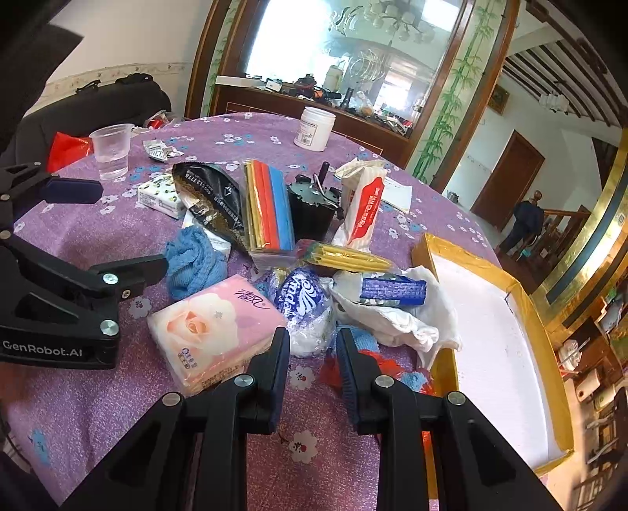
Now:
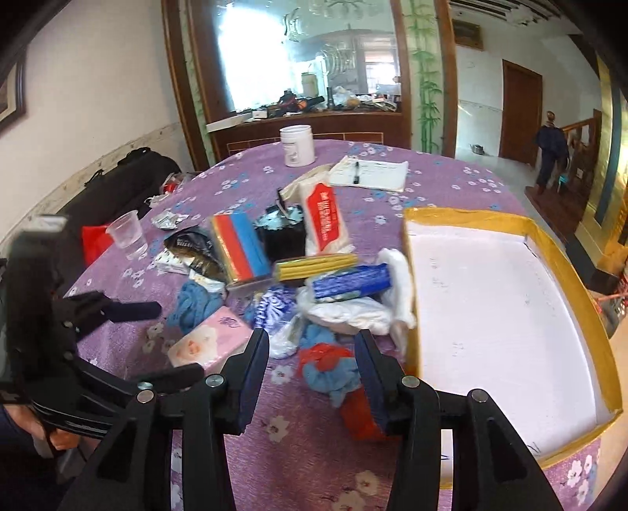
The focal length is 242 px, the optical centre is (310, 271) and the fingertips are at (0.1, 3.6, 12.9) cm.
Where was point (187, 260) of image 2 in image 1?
[188, 201]
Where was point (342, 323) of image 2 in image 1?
[408, 333]
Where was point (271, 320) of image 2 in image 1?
[303, 308]
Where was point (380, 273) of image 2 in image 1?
[419, 289]
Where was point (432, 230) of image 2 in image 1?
[438, 261]
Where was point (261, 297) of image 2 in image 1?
[289, 277]
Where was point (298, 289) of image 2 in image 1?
[322, 279]
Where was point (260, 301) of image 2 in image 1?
[289, 282]
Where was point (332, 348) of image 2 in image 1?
[382, 357]
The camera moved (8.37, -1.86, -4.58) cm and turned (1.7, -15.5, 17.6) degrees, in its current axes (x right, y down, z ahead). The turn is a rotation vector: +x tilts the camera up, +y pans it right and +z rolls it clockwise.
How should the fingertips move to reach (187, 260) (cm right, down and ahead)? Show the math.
Match in image 1: (188, 201)
Lens distortion: large, but it has little effect on this depth
Without the rotation = (188, 201) rotated by (-1.7, 15.5, -17.6) degrees = (249, 242)
Parallax in x = 249 - 187 = 62 px
Pixels from centre = 249 - 310 = -61 px
Depth = (focal length * move right - pixels from centre * move ahead) / parallax = (242 * 8.37 - (-61) * (-4.58)) / 62 = (2025.54 - 279.38) / 62 = 1746.16 / 62 = 28.2 cm
Right of the camera: about -15.7 cm
Down from the camera: about -1.4 cm
Offset = (right, down, depth) - fingertips = (-15.7, -1.4, 28.2) - (0.1, 3.6, 12.9) = (-15.8, -5.0, 15.3) cm
Would closing now pinch that exact spot? no
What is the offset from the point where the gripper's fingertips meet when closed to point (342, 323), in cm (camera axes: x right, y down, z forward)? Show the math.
Match in image 1: (408, 333)
Lens distortion: small
Without the rotation = (408, 333) rotated by (-1.7, 15.5, -17.6) degrees = (516, 303)
Parallax in x = 516 - 342 = 174 px
Pixels from centre = 516 - 310 = 206 px
Depth = (focal length * move right - pixels from centre * move ahead) / parallax = (242 * 8.37 - 206 * (-4.58)) / 174 = (2025.54 - (-943.48)) / 174 = 2969.02 / 174 = 17.1 cm
Right of the camera = (x - centre x) * depth / focal length = (342 - 310) * 17.1 / 242 = 2.3 cm
Down from the camera = (y - centre y) * depth / focal length = (323 - 271) * 17.1 / 242 = 3.7 cm
Offset = (right, down, depth) - fingertips = (2.3, 3.7, 17.1) - (0.1, 3.6, 12.9) = (2.2, 0.1, 4.2) cm
Would closing now pinch that exact spot? no
